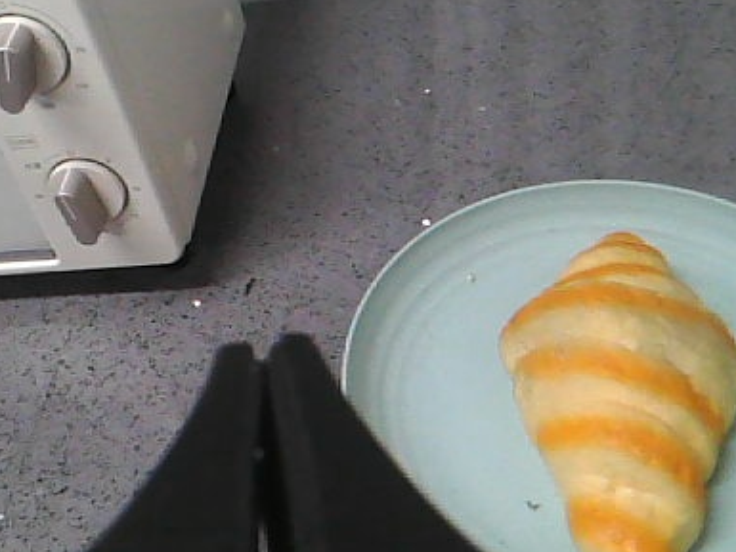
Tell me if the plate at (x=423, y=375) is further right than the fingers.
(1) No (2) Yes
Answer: 2
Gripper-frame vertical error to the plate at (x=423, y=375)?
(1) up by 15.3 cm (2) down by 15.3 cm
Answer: 2
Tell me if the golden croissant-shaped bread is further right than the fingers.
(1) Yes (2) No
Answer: 1
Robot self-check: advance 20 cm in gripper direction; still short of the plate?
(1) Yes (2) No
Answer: 1
